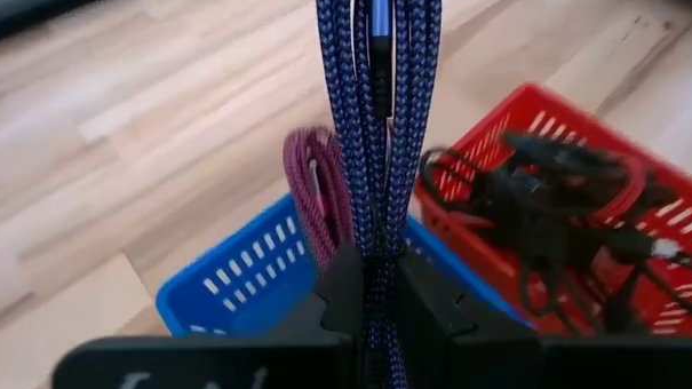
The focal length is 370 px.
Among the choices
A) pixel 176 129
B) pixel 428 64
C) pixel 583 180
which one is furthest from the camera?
pixel 176 129

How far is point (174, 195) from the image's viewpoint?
0.822 ft

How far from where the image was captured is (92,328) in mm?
207

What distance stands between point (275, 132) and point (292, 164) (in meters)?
0.127

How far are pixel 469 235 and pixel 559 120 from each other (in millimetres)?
103

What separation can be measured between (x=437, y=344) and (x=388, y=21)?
0.219 feet

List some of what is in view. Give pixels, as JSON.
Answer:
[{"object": "maroon cable", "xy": [313, 179]}]

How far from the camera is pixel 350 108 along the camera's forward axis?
8.8 centimetres

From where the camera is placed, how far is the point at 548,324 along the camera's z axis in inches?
6.08

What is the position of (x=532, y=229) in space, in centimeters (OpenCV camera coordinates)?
(8.3, 1.5, 16.3)

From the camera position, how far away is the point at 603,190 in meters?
0.154

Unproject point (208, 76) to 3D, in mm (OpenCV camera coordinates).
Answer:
(-113, -98, 306)

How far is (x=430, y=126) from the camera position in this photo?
0.283 m

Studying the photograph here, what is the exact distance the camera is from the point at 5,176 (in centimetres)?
25.5

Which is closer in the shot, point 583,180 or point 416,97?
point 416,97

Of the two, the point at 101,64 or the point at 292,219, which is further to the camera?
the point at 101,64

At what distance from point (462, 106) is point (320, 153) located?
17.4 centimetres

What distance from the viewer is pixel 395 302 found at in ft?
0.304
